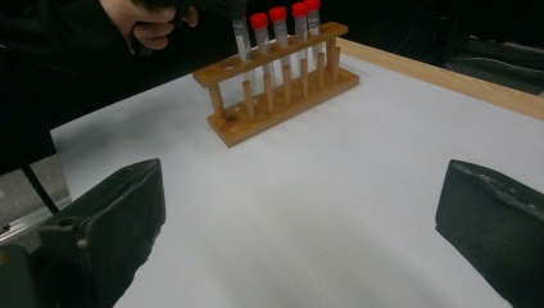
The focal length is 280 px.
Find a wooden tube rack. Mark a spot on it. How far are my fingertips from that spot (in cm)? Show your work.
Where the fingertips would meet: pixel (293, 170), depth: about 11.2 cm
Wooden tube rack: pixel (239, 121), depth: about 38.5 cm
Ahead = object depth - fingertip depth = 38.5 - 11.2 = 27.3 cm
Right of the fingertips: about -5.3 cm
Down from the fingertips: about -5.1 cm
Straight-line distance = sqrt(ahead^2 + right^2 + down^2) = sqrt(27.3^2 + (-5.3)^2 + (-5.1)^2) = 28.3 cm
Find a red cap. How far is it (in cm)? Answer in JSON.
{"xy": [259, 18], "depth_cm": 33.7}
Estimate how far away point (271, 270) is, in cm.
24.1
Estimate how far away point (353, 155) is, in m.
0.334
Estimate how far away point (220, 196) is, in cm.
30.8
